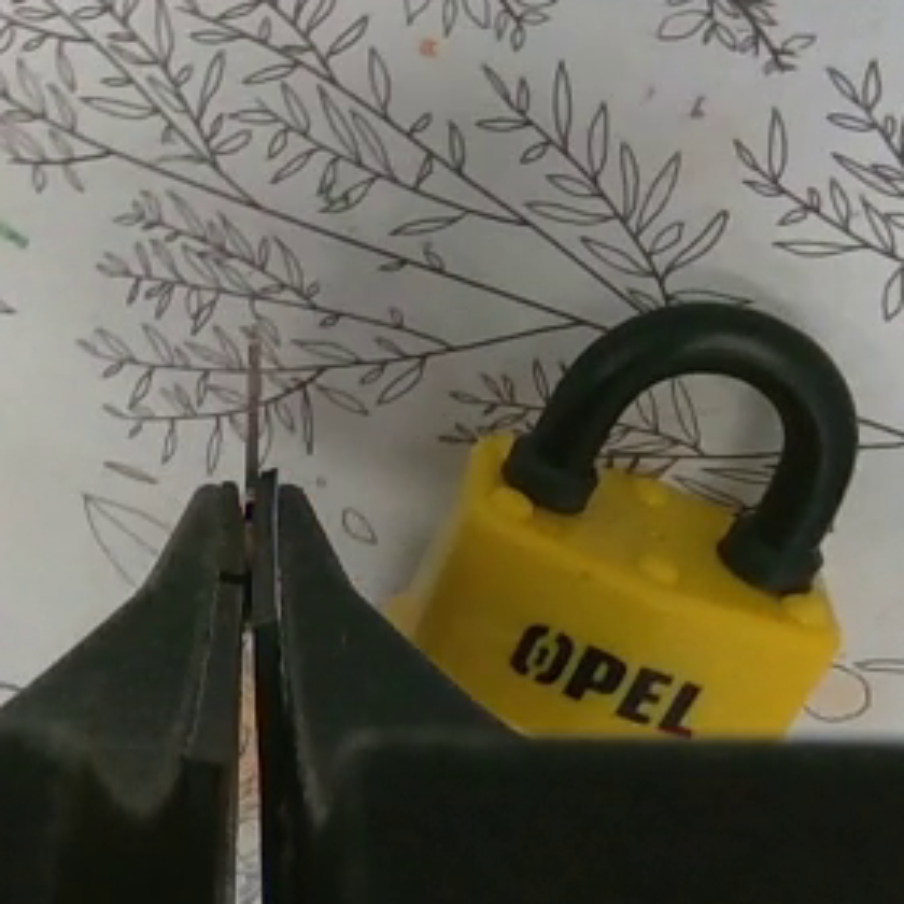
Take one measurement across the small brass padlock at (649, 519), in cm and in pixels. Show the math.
True size ≈ 3.9 cm
Opposite edges: (461, 501), (820, 537)
Size in the image = √((820 - 461)² + (537 - 501)²) = 361 px
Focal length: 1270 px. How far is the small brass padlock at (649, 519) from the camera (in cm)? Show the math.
Distance = focal length × true size / size in the image = 1270 × 3.9 / 361 = 13.7 cm
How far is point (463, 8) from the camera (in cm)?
13.9
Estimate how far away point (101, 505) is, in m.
0.189
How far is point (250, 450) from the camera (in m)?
0.170
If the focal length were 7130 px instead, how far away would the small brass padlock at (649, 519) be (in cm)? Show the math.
Distance = focal length × true size / size in the image = 7130 × 3.9 / 361 = 77.0 cm
